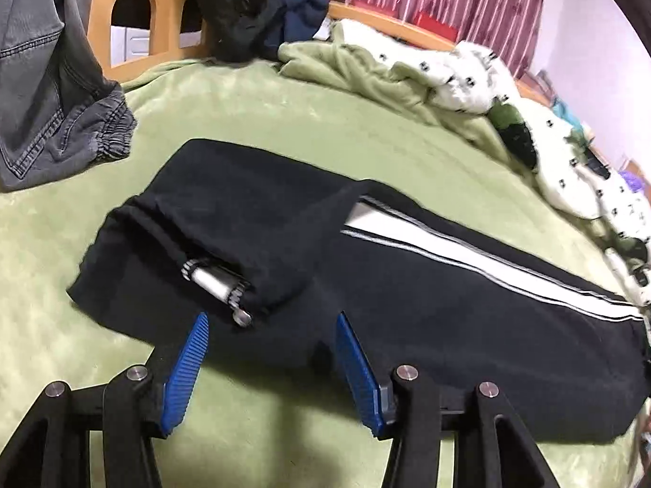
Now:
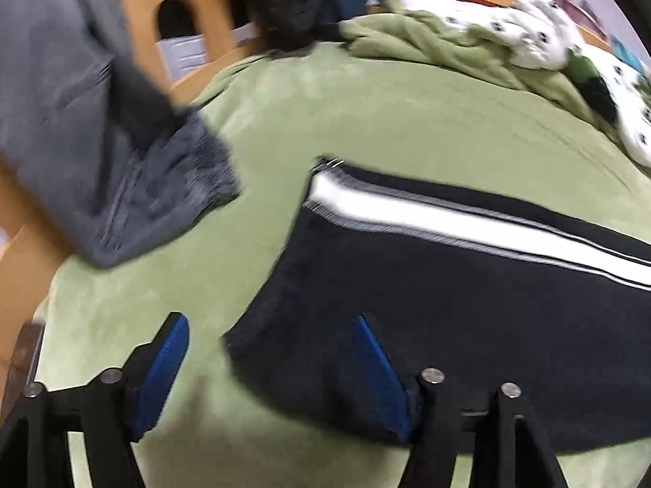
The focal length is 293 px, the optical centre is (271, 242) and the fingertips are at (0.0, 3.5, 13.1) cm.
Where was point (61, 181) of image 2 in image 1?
out of view
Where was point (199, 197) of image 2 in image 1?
[94, 149]
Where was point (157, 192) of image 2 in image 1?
[67, 144]
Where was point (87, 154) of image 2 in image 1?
[22, 95]
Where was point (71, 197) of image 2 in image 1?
out of view
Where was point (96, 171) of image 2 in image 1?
[25, 112]
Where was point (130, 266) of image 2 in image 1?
[26, 190]
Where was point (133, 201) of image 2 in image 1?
[47, 147]
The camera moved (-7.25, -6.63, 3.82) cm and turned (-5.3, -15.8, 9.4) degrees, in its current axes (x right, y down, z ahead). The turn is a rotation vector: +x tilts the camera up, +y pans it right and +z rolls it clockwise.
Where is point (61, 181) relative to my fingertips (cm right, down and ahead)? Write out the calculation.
Same point in image 1: out of view, so can't triangulate
Depth by eye ≈ 23.9 cm
Right of the camera ≈ -21.7 cm
Down from the camera ≈ -6.3 cm
From the fingertips = (right, down, depth) − fingertips = (-21.7, -6.3, 23.9) − (0.0, 3.5, 13.1) = (-21.7, -9.8, 10.8) cm
Is that point where the fingertips would close? no
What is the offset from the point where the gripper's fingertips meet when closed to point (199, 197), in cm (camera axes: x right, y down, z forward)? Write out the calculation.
Same point in image 1: (94, 149)
Lens distortion: too large to triangulate
Depth by eye ≈ 29.2 cm
Right of the camera ≈ -7.5 cm
Down from the camera ≈ -4.7 cm
From the fingertips = (right, down, depth) − fingertips = (-7.5, -4.7, 29.2) − (0.0, 3.5, 13.1) = (-7.5, -8.2, 16.1) cm
Is that point where the fingertips would close? no
